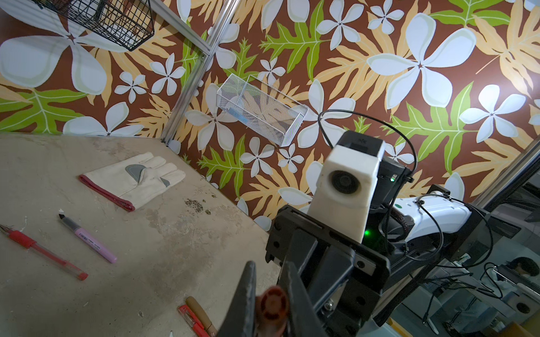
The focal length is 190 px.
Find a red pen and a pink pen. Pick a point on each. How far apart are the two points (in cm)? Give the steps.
Red pen: at (192, 321), depth ≈ 31.1 cm
Pink pen: at (79, 230), depth ≈ 31.4 cm
Gap in the image plane ≈ 23.3 cm
Depth gap = 31.4 − 31.1 = 0.3 cm
Straight-line distance = √(gap in the image plane² + depth gap²) = √(23.3² + 0.3²) = 23.3 cm
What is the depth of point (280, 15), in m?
0.666
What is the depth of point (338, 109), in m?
0.640
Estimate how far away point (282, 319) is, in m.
0.061
